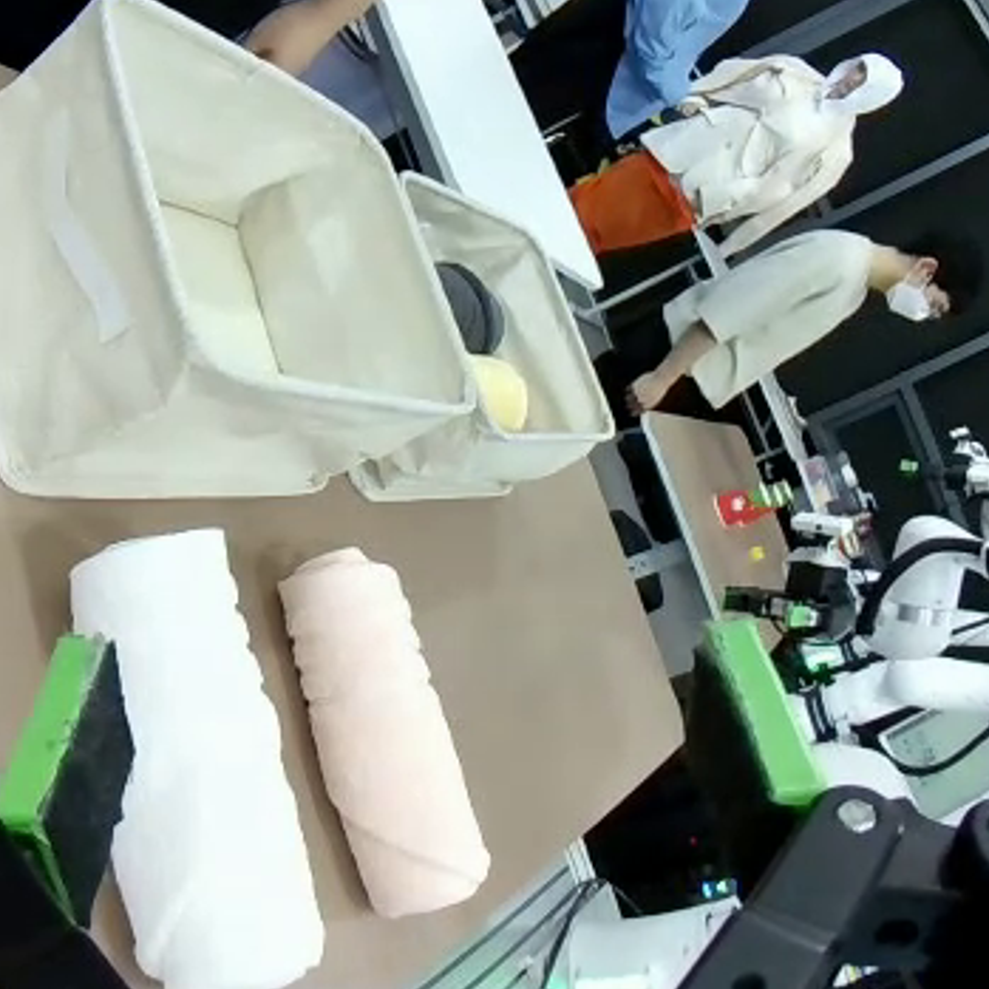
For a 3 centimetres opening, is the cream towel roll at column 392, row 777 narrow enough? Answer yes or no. no
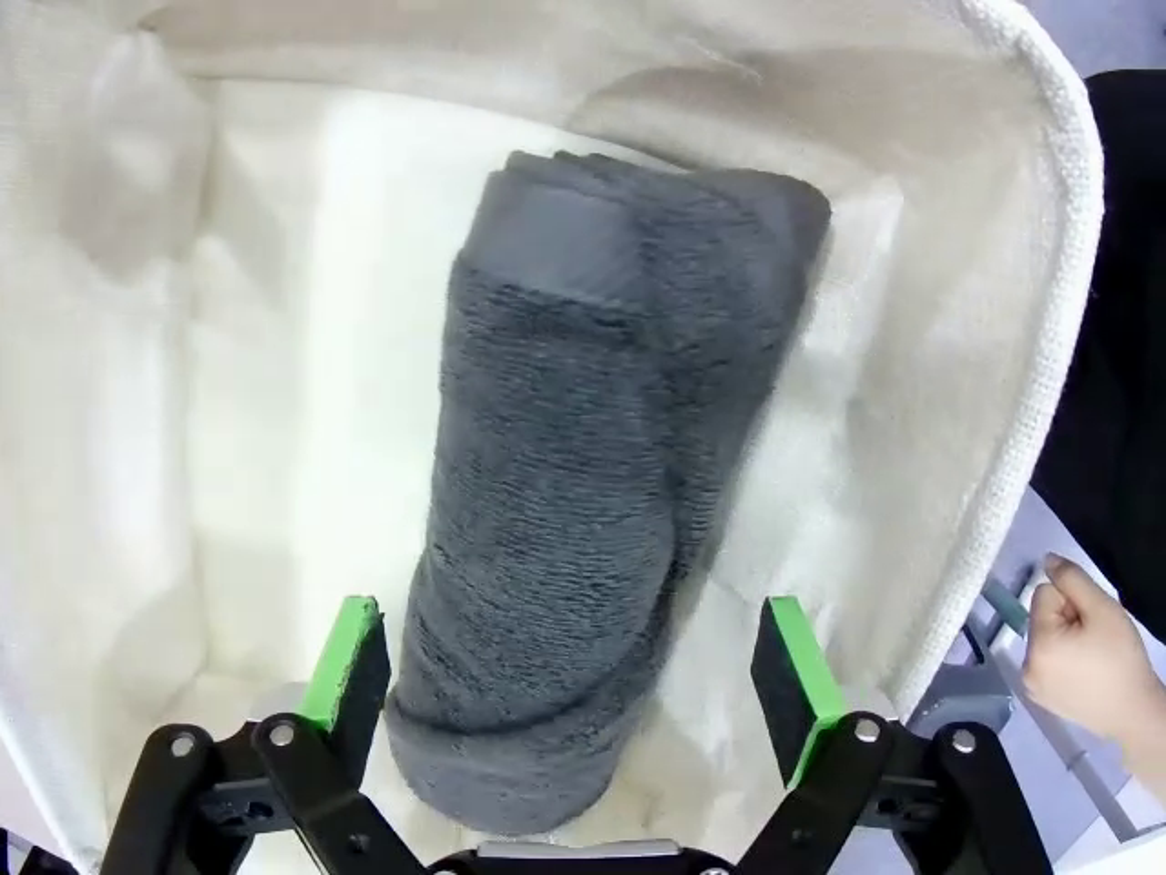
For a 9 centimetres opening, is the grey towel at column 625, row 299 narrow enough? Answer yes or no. yes
